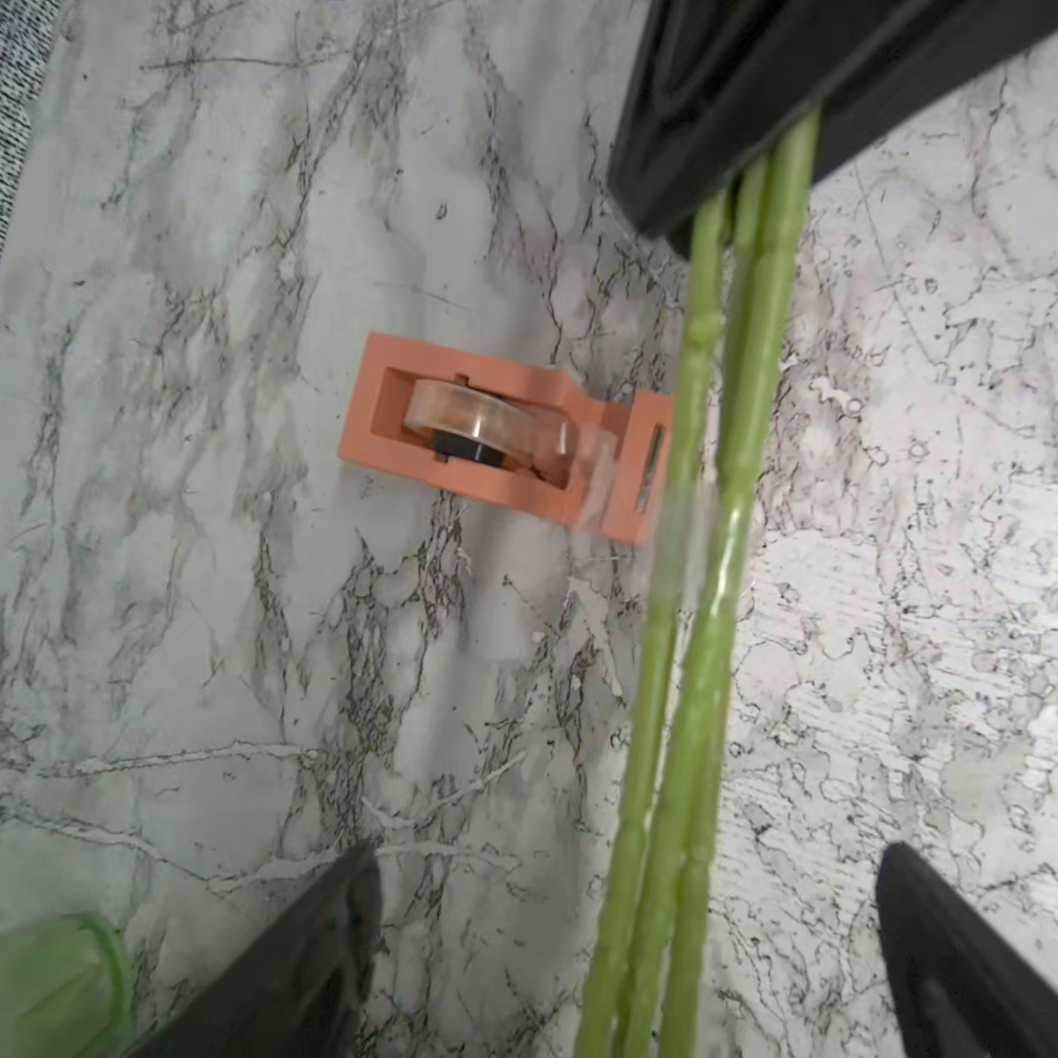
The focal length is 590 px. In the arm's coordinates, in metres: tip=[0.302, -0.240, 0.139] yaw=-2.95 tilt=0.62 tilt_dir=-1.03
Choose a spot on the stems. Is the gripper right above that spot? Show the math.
Stems: at (684, 737)
Spot straight below the gripper: (615, 875)
Error right in the picture: about 0.014 m
Error up in the picture: about 0.024 m
Picture right, in the arm's axes = (cos(yaw), sin(yaw)) = (cos(-2.95), sin(-2.95)) = (-0.982, -0.190)
Picture up, in the arm's axes = (-sin(yaw), cos(yaw)) = (0.190, -0.982)
Move = error right * picture right + error up * picture up = 0.014 * (-0.982, -0.190) + 0.024 * (0.190, -0.982) = (-0.009, -0.026) m
Target = tip + move = (0.302, -0.240) + (-0.009, -0.026) = (0.293, -0.266) m
Distance to move = sqrt((-0.009)^2 + (-0.026)^2) = 0.028 m
Lined up (within 0.02 m)? 0.028 >= 0.02, so no
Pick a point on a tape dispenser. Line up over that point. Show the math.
Tape dispenser: at (482, 429)
Spot straight below the gripper: (615, 875)
Error right in the picture: about -0.058 m
Error up in the picture: about 0.092 m
Picture right, in the arm's axes = (cos(yaw), sin(yaw)) = (cos(-2.95), sin(-2.95)) = (-0.982, -0.190)
Picture up, in the arm's axes = (-sin(yaw), cos(yaw)) = (0.190, -0.982)
Move = error right * picture right + error up * picture up = -0.058 * (-0.982, -0.190) + 0.092 * (0.190, -0.982) = (0.074, -0.079) m
Target = tip + move = (0.302, -0.240) + (0.074, -0.079) = (0.376, -0.319) m
Distance to move = sqrt(0.074^2 + (-0.079)^2) = 0.108 m
Lined up to begin with (within 0.02 m)? 0.108 >= 0.02, so no
